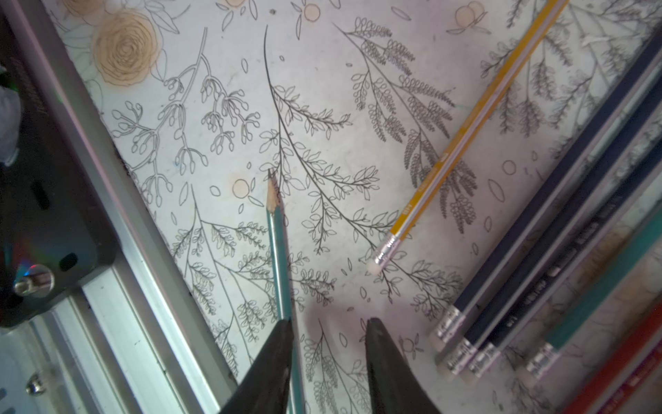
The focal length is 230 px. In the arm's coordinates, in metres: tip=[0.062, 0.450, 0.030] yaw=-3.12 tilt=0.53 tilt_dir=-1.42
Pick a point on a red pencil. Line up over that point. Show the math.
Red pencil: pixel (584, 397)
Where the gripper would land: (331, 317)
Error right in the picture ≈ 0.110 m
Error up in the picture ≈ -0.027 m
Picture right, in the arm's axes = (cos(yaw), sin(yaw)) = (cos(-3.12), sin(-3.12)) = (-1.000, -0.022)
Picture up, in the arm's axes = (-sin(yaw), cos(yaw)) = (0.022, -1.000)
Move = error right × picture right + error up × picture up = 0.110 × (-1.000, -0.022) + (-0.027) × (0.022, -1.000) = (-0.111, 0.025) m
Target = tip + move = (0.062, 0.450) + (-0.111, 0.025) = (-0.049, 0.475) m
Distance to move = √((-0.111)² + 0.025²) = 0.114 m
Lined up to begin with (within 0.02 m)? 0.114 ≥ 0.02, so no
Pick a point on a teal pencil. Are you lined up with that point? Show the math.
Teal pencil: pixel (274, 209)
Where the gripper would land: (331, 317)
Error right in the picture ≈ -0.029 m
Error up in the picture ≈ 0.050 m
Picture right, in the arm's axes = (cos(yaw), sin(yaw)) = (cos(-3.12), sin(-3.12)) = (-1.000, -0.022)
Picture up, in the arm's axes = (-sin(yaw), cos(yaw)) = (0.022, -1.000)
Move = error right × picture right + error up × picture up = -0.029 × (-1.000, -0.022) + 0.050 × (0.022, -1.000) = (0.030, -0.049) m
Target = tip + move = (0.062, 0.450) + (0.030, -0.049) = (0.092, 0.401) m
Distance to move = √(0.030² + (-0.049)²) = 0.057 m
Lined up (within 0.02 m)? 0.057 ≥ 0.02, so no
